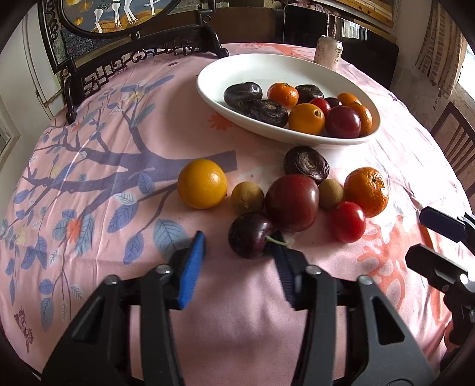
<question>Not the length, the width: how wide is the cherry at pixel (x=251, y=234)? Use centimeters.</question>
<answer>2.5 cm.</answer>
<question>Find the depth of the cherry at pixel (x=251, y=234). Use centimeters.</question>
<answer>10.7 cm.</answer>
